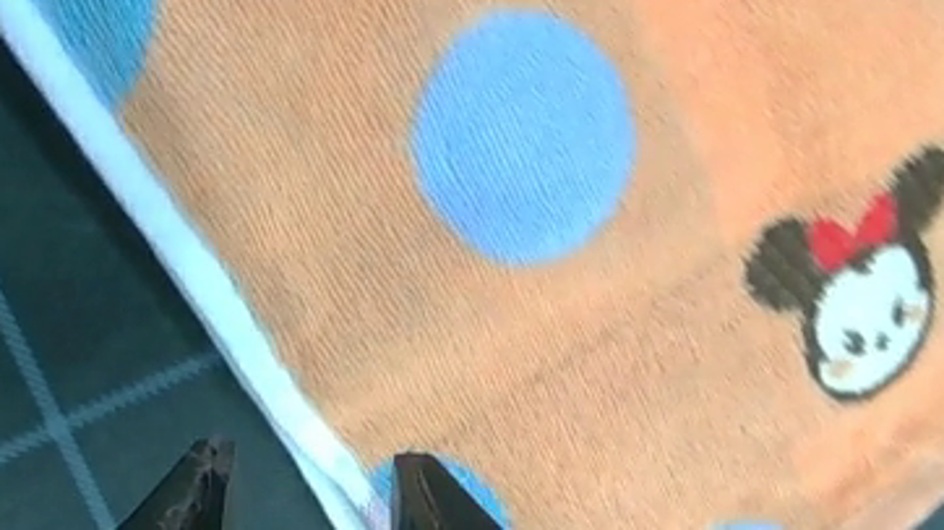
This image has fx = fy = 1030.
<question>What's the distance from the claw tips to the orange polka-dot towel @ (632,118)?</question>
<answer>9.3 centimeters.</answer>
